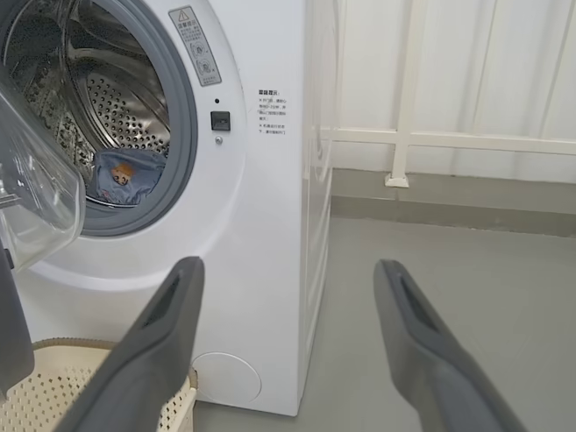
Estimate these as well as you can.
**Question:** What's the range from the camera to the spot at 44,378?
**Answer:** 58.9 centimeters.

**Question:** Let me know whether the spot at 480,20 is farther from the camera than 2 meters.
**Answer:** No.

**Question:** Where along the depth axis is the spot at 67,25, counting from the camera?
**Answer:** 68.8 centimeters.

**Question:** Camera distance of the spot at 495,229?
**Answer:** 117.3 centimeters.

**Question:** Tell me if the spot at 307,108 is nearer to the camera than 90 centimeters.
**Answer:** Yes.

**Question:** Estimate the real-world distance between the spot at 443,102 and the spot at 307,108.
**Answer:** 85.1 centimeters.

